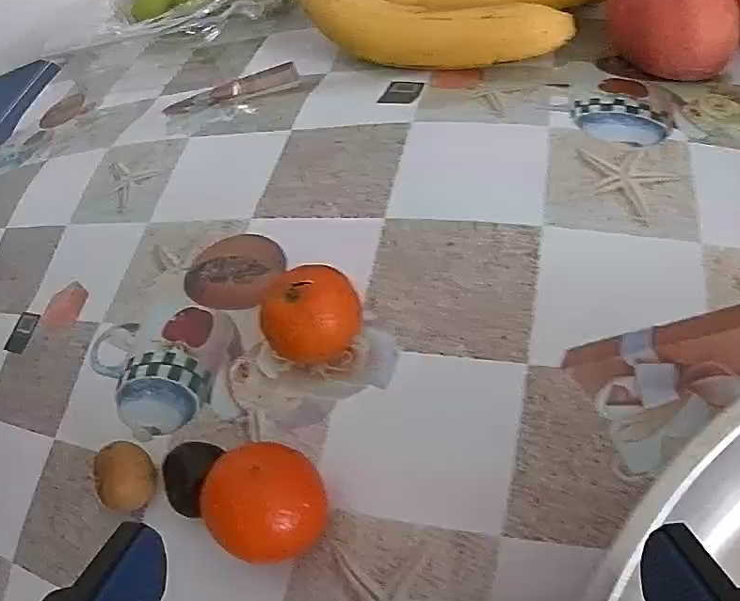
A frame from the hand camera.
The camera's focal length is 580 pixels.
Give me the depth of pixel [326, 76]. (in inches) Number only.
12.9

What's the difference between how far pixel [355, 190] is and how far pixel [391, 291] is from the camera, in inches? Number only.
1.4

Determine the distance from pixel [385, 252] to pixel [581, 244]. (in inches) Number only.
3.1

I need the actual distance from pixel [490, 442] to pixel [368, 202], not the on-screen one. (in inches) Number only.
4.8

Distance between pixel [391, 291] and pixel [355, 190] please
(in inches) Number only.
2.4

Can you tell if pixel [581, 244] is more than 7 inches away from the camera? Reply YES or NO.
YES

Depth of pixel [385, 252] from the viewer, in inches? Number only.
9.4

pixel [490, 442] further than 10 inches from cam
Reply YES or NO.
NO

